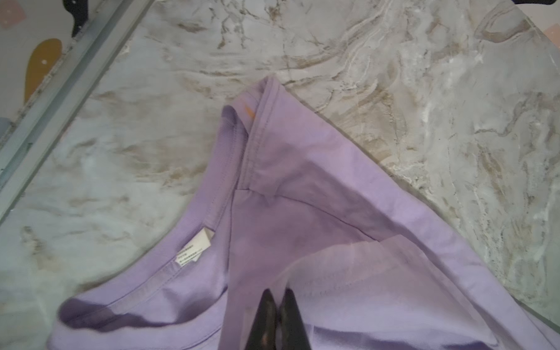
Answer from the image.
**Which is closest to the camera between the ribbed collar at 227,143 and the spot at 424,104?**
The ribbed collar at 227,143.

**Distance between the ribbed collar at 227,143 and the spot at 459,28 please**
Roughly 284 mm.

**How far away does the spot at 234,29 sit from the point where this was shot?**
Roughly 184 mm.

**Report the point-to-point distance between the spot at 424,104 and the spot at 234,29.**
Roughly 201 mm.

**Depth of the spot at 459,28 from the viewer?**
Roughly 239 mm.

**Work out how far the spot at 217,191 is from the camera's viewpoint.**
Roughly 164 mm.

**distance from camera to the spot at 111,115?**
Roughly 159 mm.

